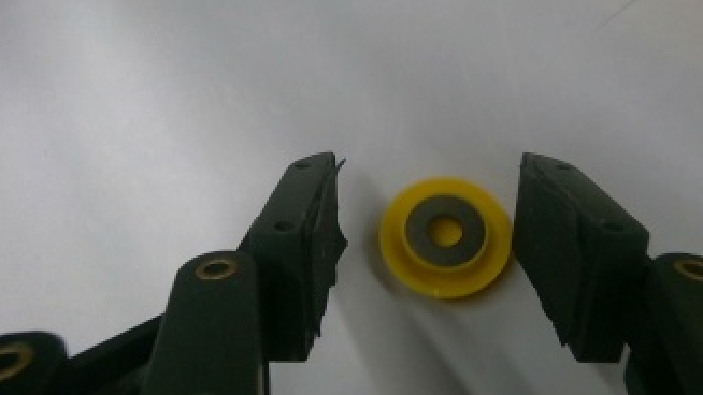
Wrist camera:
**Question:** What would you say the width of the yellow disc at (456, 280) is, in cm?
**Answer:** 3.0

**Question:** depth from camera for the yellow disc at (456, 280)
I need it in cm.
**Answer:** 10.3

